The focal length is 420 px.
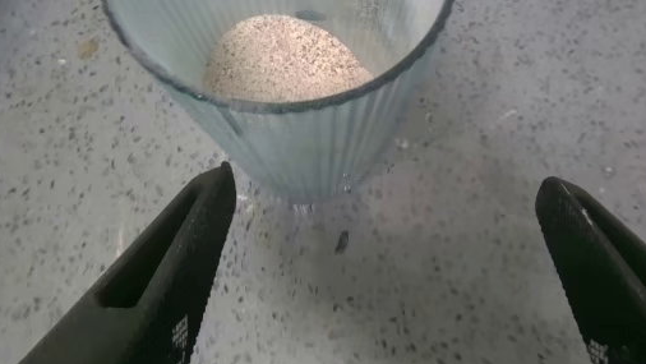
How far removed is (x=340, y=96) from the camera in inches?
3.52

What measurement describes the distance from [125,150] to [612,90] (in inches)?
9.60

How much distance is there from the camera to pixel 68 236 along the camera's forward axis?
7.42 inches

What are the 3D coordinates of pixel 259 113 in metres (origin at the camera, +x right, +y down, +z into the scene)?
(-0.013, -0.014, 0.089)

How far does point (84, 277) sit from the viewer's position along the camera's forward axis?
0.601 ft

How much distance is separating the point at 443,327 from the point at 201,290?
0.387 ft

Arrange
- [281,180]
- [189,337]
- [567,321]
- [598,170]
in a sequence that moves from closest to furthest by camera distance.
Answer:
[189,337] < [281,180] < [567,321] < [598,170]

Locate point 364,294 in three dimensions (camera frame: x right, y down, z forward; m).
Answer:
(0.018, 0.049, 0.179)

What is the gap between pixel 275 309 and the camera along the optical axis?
178 mm

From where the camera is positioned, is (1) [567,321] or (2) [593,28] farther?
(2) [593,28]

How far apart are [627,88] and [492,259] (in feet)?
0.392

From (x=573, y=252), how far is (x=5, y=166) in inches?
9.12

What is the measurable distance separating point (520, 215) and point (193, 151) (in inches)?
6.15

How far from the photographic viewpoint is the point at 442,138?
0.199 m

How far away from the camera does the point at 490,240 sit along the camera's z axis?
18.5 cm

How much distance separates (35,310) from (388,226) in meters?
0.156

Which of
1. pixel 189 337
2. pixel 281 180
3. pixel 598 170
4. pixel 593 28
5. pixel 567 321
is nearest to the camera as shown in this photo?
pixel 189 337

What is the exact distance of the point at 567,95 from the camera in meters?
0.206

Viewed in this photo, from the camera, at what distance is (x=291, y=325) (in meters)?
0.176

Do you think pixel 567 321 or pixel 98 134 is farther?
pixel 98 134

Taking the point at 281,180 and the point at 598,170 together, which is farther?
the point at 598,170

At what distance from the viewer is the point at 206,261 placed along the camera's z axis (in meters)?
0.101

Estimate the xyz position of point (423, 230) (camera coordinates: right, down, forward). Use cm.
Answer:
(4.6, 2.2, 18.7)
